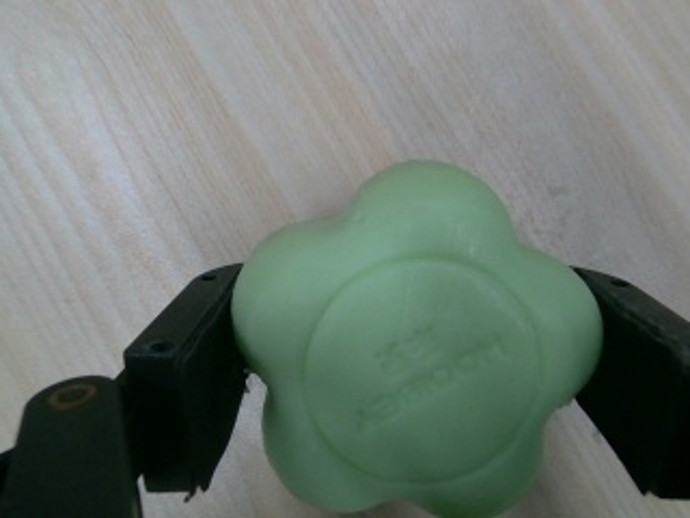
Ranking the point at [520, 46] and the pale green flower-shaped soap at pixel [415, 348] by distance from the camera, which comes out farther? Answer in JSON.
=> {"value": "point at [520, 46]"}
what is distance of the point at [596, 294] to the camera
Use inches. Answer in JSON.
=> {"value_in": 3.2}
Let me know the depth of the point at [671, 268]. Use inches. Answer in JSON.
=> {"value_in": 4.6}
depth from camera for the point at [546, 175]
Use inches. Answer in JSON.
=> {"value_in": 4.6}
